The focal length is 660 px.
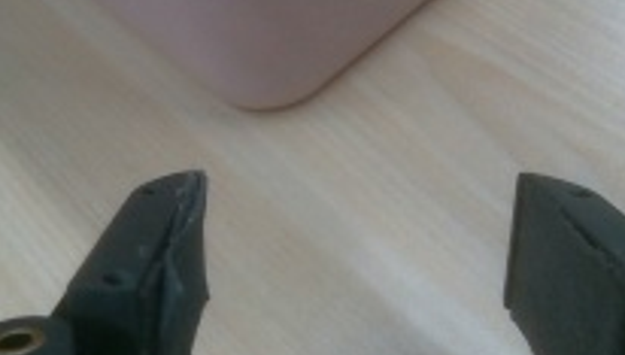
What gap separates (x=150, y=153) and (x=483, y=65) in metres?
0.093

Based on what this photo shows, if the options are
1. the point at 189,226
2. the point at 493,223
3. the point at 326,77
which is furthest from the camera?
the point at 326,77

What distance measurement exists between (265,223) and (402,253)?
33 millimetres

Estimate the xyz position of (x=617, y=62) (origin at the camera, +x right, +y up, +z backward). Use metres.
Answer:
(0.082, 0.031, -0.179)

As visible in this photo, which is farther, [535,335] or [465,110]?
[465,110]

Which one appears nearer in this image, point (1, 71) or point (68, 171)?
point (68, 171)

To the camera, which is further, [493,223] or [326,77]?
[326,77]

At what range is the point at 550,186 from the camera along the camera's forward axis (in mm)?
94

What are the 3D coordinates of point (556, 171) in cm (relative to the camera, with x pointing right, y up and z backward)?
(6.0, 0.1, -16.2)

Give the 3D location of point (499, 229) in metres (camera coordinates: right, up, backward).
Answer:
(0.043, -0.012, -0.155)

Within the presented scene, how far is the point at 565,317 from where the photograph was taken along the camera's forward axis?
0.085 metres

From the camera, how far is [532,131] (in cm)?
16.9

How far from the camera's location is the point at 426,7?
0.194m

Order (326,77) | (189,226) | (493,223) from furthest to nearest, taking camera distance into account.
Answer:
(326,77) → (493,223) → (189,226)

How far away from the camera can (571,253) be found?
0.274 feet

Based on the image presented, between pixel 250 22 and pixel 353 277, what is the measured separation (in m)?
0.062

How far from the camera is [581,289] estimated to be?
81 mm

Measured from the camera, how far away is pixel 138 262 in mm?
74

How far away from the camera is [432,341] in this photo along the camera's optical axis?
142 mm

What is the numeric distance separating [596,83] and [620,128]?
0.015 metres

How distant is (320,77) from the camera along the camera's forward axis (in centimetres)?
17.4

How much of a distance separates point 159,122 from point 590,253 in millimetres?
124
